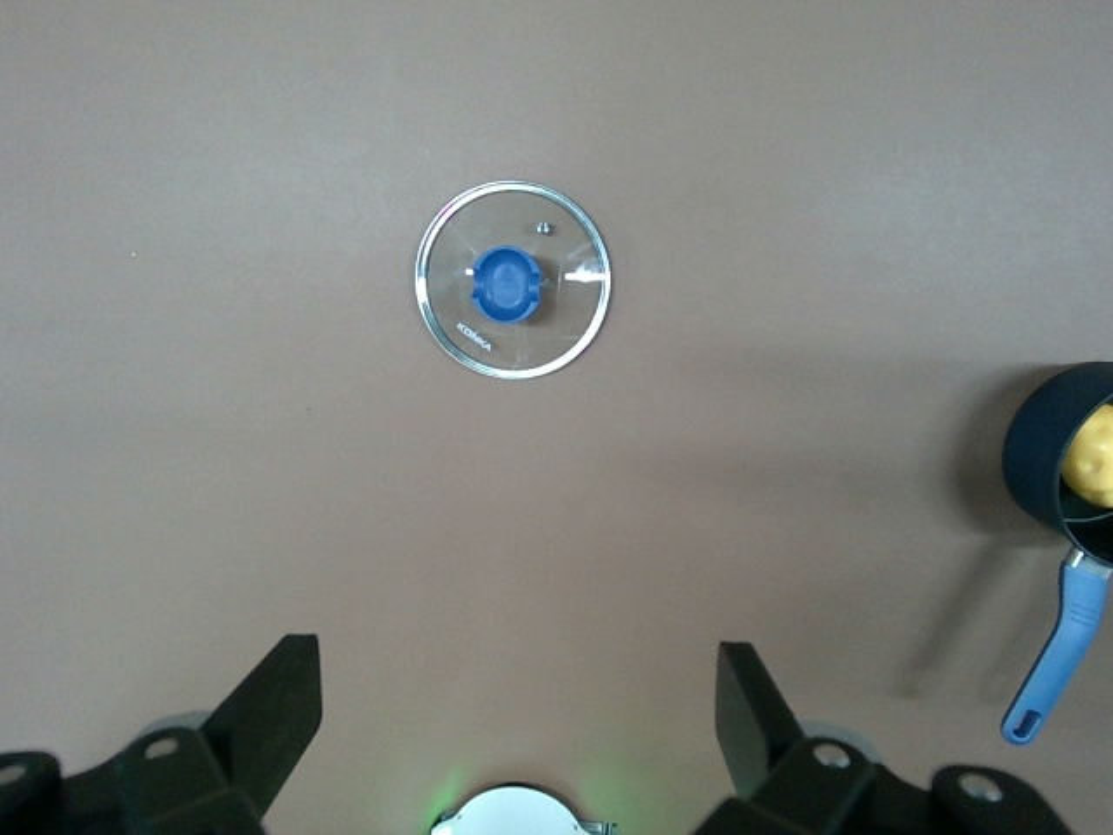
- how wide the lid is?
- 17.2 centimeters
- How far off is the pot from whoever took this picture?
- 53.5 centimeters
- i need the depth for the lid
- 54.0 centimeters
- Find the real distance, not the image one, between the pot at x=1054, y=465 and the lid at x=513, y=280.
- 45.8 centimeters
